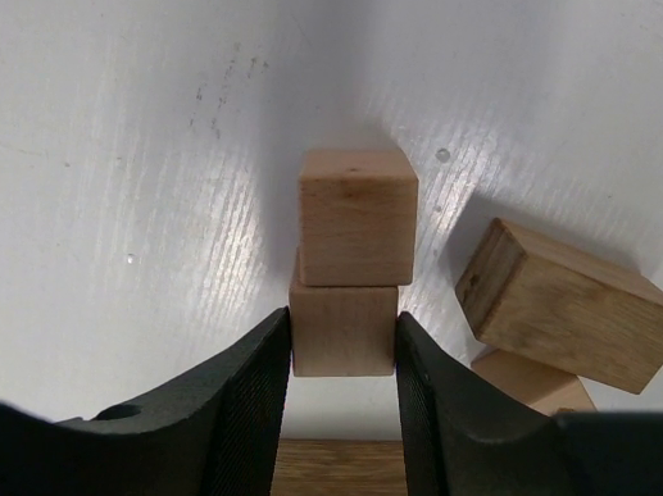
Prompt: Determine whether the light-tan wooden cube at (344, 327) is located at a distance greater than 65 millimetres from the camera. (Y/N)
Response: Y

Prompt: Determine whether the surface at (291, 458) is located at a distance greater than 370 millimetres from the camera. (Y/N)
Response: N

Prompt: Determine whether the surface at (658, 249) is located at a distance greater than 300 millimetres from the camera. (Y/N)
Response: N

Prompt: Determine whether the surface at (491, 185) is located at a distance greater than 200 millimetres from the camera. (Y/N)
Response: N

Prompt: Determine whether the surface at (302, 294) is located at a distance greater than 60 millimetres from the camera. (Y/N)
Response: Y

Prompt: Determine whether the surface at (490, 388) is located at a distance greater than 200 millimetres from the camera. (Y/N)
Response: N

